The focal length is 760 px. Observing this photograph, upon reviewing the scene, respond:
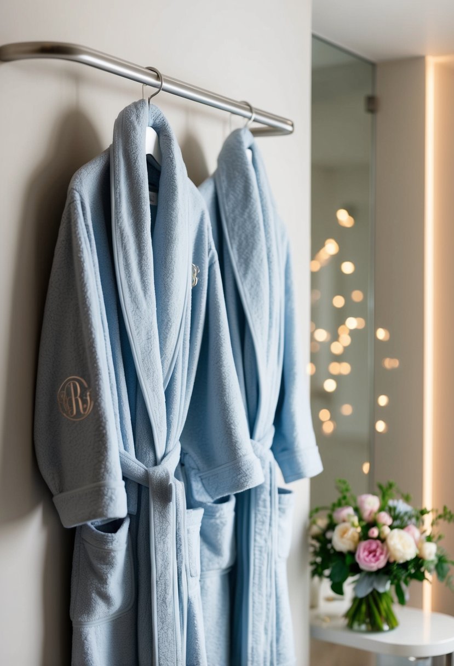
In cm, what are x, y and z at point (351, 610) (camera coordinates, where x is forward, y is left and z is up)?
(205, -33, -75)

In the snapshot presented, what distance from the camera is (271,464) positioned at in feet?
5.47

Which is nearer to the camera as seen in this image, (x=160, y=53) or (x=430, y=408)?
(x=160, y=53)

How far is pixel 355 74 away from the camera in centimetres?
256

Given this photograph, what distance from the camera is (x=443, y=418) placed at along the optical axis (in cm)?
260

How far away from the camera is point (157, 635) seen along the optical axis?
1312 millimetres

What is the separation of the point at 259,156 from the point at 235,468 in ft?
2.24

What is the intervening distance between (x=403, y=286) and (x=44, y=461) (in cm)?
167

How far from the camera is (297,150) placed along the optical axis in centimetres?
198

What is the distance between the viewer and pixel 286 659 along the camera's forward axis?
171 cm

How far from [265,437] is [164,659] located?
54 centimetres

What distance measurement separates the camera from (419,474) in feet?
8.45

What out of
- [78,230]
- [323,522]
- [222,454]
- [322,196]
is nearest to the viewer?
[78,230]

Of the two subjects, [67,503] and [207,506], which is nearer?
[67,503]

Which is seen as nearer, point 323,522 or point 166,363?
point 166,363

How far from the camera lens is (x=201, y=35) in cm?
164

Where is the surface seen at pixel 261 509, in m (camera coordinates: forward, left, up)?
(1.65, -0.07, -0.38)

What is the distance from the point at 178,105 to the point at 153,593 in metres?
0.97

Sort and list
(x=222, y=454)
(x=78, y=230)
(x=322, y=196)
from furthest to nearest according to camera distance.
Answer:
(x=322, y=196)
(x=222, y=454)
(x=78, y=230)

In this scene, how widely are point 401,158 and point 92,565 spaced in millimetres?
1853

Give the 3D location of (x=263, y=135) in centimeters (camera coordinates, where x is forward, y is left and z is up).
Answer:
(179, -8, 46)

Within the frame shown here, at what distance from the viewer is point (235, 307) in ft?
5.36

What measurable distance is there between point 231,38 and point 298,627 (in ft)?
4.79
